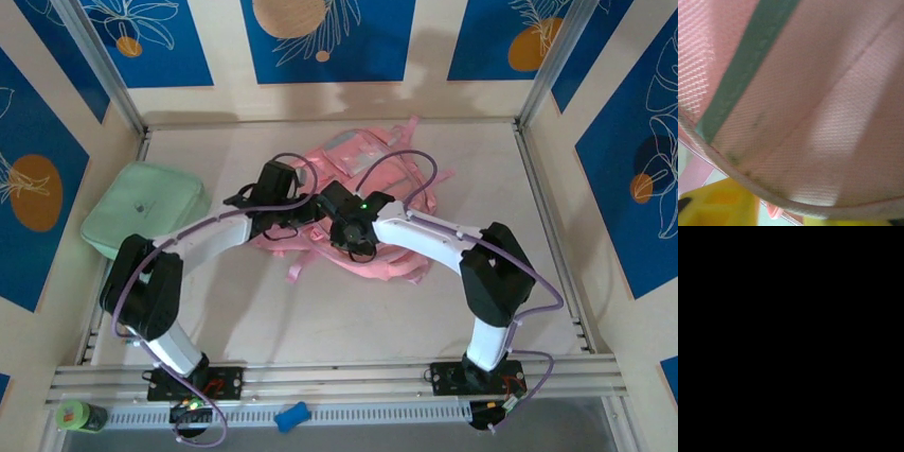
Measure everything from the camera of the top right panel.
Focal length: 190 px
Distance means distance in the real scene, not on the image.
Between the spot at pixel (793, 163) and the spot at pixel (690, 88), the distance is 4.8 cm.
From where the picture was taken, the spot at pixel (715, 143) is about 7.1 cm away.
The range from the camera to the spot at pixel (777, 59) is 6.3 cm.
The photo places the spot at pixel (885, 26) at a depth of 5.9 cm.
